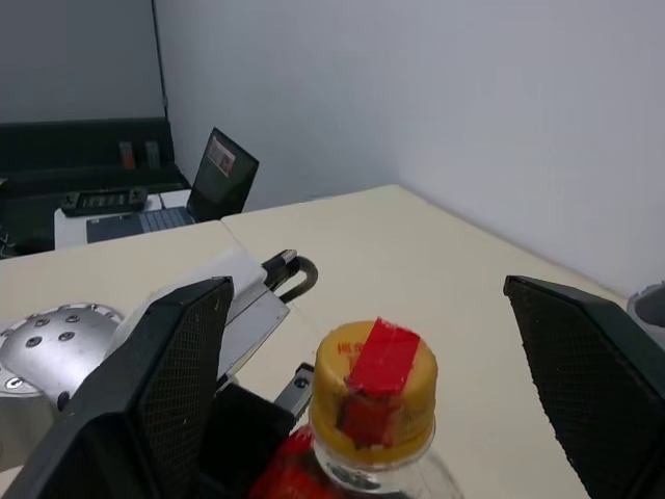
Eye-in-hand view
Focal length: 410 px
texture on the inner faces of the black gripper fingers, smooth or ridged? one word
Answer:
Ridged
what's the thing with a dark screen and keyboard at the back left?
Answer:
It's an open laptop.
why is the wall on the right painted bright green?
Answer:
It isn't green, the wall on the right is a plain pale grey-white.
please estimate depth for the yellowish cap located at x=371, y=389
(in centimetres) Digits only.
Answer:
8.7
